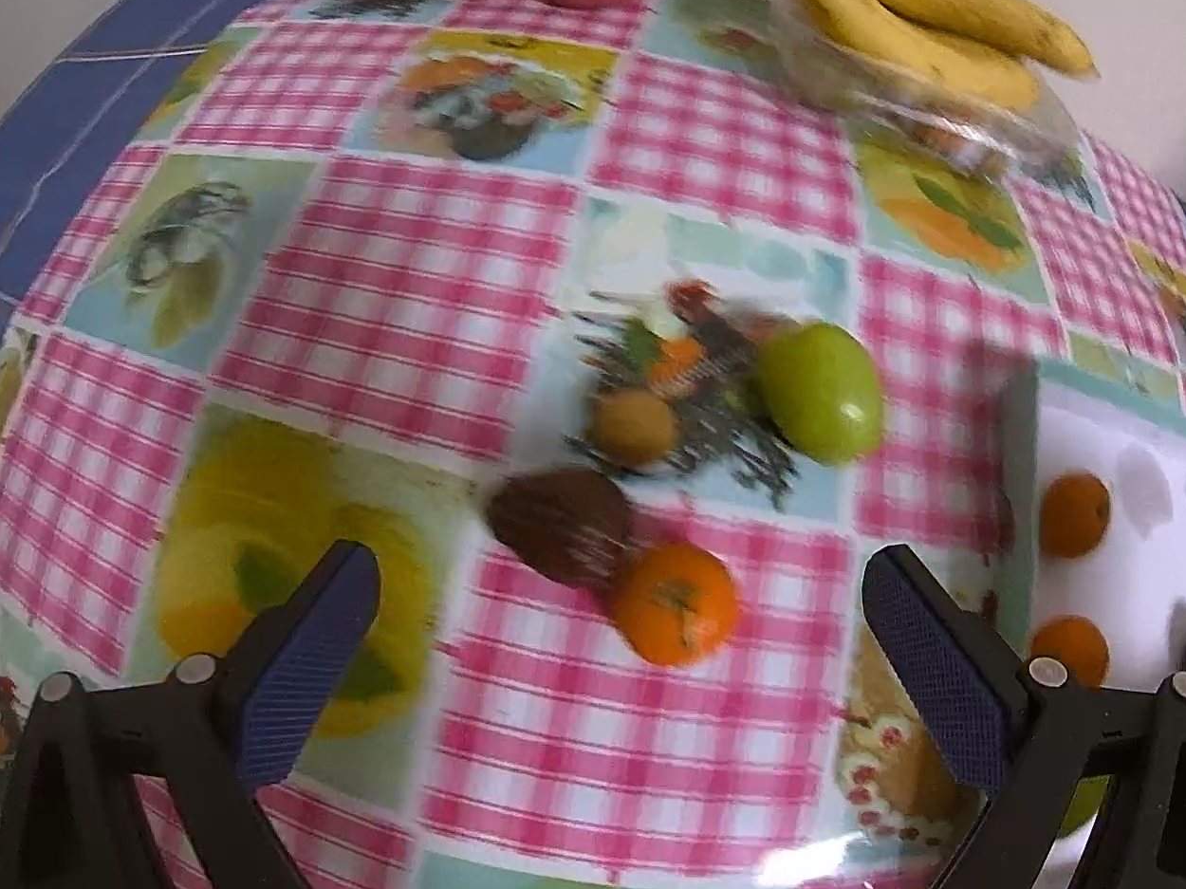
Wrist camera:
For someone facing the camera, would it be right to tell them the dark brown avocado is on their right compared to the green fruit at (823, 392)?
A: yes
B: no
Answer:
A
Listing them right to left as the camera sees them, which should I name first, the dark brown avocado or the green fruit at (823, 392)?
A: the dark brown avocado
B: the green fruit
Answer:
B
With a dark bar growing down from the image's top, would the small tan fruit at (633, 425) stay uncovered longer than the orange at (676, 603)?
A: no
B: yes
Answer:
A
